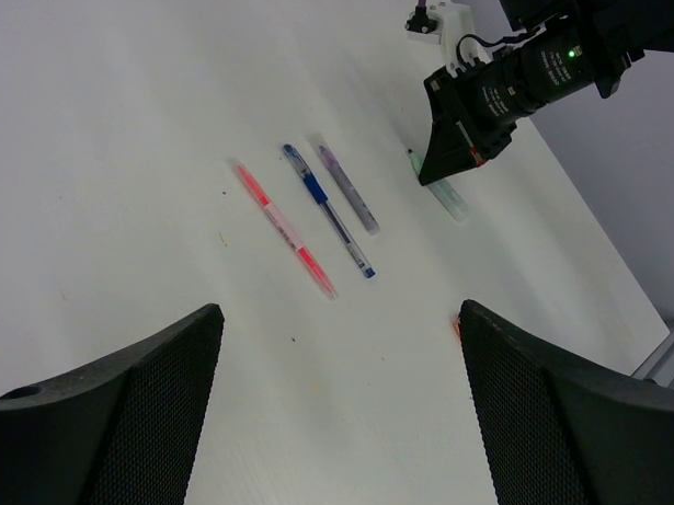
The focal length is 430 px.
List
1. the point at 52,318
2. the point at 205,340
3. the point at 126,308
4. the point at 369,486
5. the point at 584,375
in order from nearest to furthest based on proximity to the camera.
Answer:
the point at 584,375 → the point at 205,340 → the point at 52,318 → the point at 126,308 → the point at 369,486

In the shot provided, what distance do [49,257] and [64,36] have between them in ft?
0.676

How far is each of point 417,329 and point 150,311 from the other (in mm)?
229

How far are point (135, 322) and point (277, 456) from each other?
13.3cm

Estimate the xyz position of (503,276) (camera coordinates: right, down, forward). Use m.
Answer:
(0.192, 0.028, 0.491)

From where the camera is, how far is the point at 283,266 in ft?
1.189

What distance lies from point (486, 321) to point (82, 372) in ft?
0.329

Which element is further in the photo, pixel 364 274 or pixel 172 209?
pixel 364 274

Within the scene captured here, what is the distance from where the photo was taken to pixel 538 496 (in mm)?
87

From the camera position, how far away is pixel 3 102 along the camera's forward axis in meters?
0.315

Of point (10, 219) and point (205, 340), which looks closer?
point (205, 340)

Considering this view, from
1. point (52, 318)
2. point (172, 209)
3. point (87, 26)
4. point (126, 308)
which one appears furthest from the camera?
point (87, 26)

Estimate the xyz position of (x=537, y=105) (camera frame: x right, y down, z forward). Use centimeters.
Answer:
(17.6, -12.9, 37.3)

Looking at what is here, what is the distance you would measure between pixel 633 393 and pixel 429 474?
12.24 inches

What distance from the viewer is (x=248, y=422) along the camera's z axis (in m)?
0.294

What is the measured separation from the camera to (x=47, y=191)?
11.86 inches

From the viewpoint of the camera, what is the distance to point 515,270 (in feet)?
1.662

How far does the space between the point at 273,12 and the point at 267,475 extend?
0.491 metres

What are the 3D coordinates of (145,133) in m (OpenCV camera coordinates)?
(-0.159, -0.099, 0.358)

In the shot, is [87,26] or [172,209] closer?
[172,209]

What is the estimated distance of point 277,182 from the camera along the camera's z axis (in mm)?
399

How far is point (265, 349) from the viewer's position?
0.323m

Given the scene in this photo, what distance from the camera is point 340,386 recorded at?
1.109 feet
